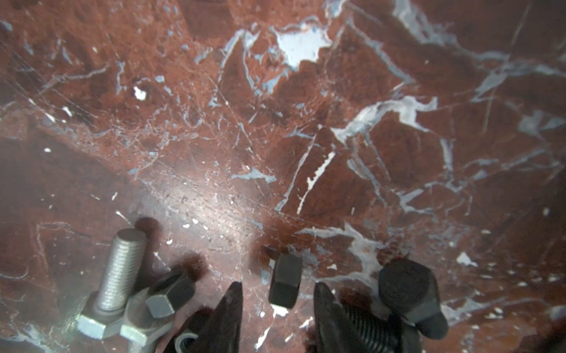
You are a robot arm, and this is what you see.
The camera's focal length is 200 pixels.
Prompt: Would someone who claims the silver bolt near (128, 244) lies right of the image centre be mistaken?
Response: Yes.

Prompt: Would the silver bolt near (128, 244) be in the half of this photo touching the neighbouring image if the neighbour went on the right?
Response: No.

